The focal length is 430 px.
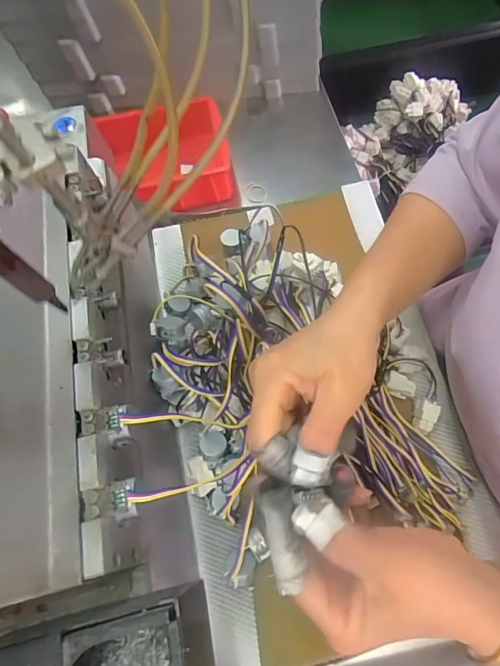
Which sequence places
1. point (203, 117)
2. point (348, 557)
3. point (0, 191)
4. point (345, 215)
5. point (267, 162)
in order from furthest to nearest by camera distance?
point (267, 162) → point (203, 117) → point (345, 215) → point (348, 557) → point (0, 191)

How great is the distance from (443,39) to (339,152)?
0.395 metres

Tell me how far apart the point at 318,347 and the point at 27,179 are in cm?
14.6

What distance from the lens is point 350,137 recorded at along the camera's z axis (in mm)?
769

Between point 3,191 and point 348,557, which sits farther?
point 348,557

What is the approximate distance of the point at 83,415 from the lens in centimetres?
26.5

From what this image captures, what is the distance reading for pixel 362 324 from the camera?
242 mm

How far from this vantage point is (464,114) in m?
0.859

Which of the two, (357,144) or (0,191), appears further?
(357,144)

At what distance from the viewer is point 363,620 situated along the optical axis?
200 millimetres

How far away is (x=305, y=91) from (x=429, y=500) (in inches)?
23.80

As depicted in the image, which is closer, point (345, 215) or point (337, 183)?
point (345, 215)

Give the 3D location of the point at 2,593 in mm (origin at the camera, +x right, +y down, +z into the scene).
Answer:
(-110, 121, 220)

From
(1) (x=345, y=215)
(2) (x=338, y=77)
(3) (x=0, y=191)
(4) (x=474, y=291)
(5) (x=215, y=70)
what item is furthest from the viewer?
(2) (x=338, y=77)

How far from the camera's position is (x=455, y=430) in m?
0.380

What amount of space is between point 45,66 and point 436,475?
2.324 ft

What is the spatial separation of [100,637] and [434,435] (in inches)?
11.91

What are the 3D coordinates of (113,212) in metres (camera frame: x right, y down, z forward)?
(-0.062, -0.059, 0.225)

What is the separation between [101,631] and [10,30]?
68.0cm

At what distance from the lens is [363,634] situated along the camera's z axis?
0.199 metres

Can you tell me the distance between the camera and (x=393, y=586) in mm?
195

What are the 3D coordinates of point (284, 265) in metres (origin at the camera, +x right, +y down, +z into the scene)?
(0.041, -0.067, 0.428)

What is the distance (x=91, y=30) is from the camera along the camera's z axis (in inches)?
23.00
